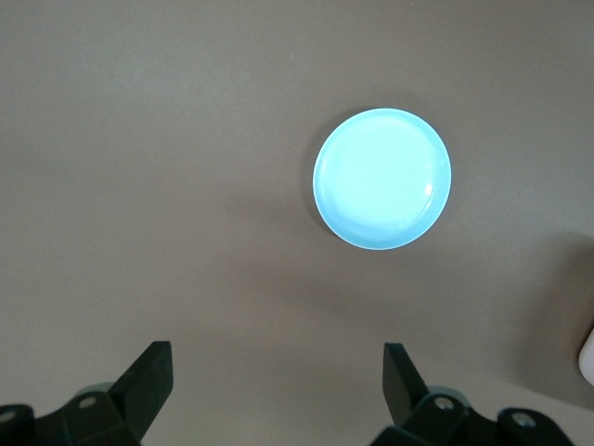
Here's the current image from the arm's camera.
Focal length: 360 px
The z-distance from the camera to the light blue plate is 0.485 metres.
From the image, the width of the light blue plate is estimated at 0.185 metres.
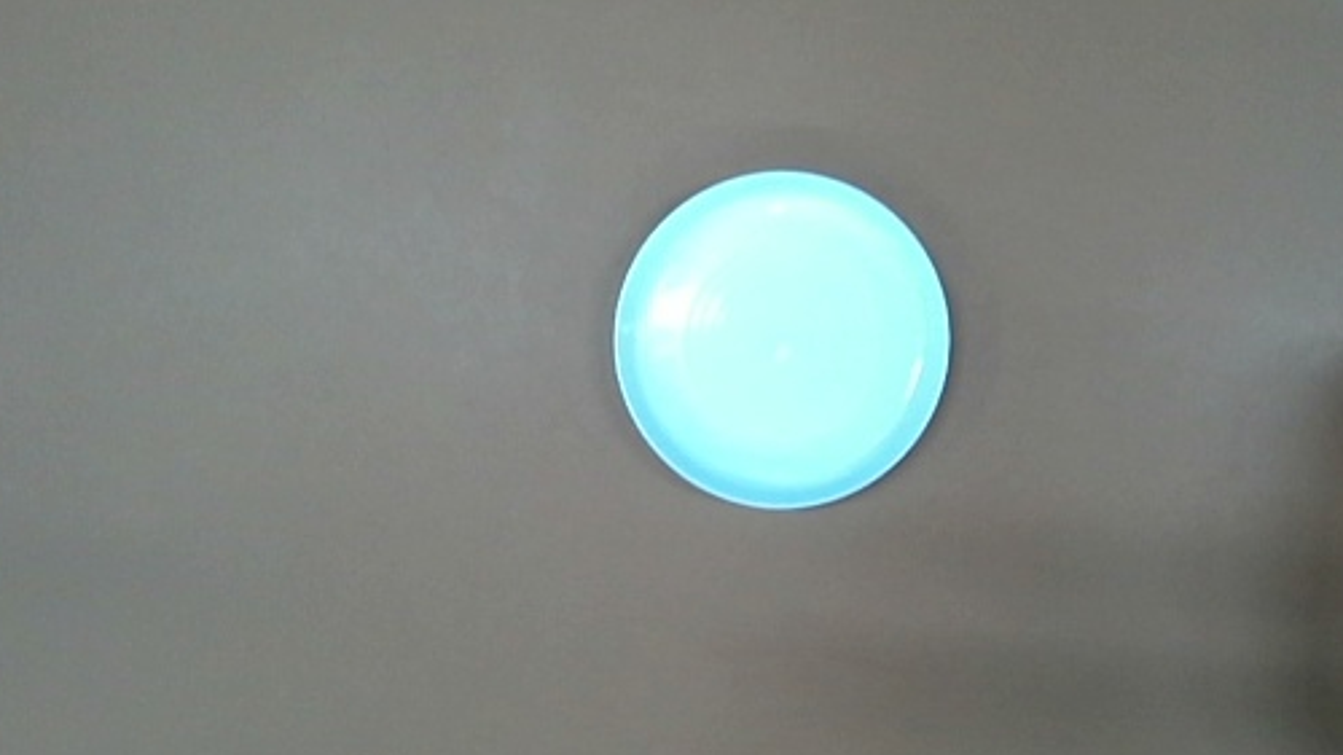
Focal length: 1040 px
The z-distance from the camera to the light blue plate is 0.587 metres.
